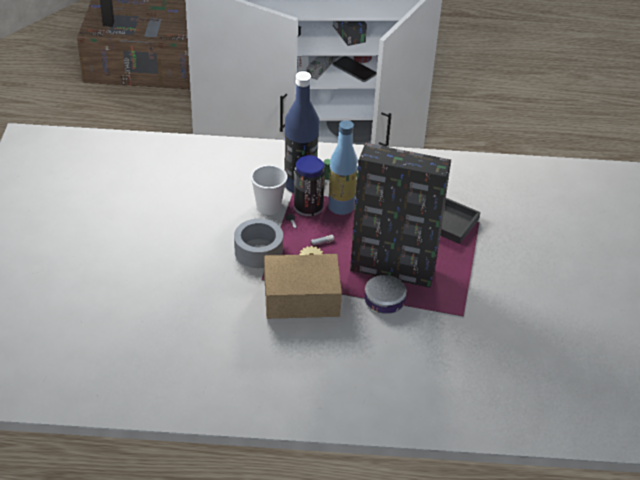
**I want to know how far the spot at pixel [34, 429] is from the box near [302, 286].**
58 cm.

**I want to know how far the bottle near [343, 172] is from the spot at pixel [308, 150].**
10 cm.

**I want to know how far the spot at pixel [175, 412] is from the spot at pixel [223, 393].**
10 cm.

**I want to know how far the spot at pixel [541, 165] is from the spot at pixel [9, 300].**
126 cm.

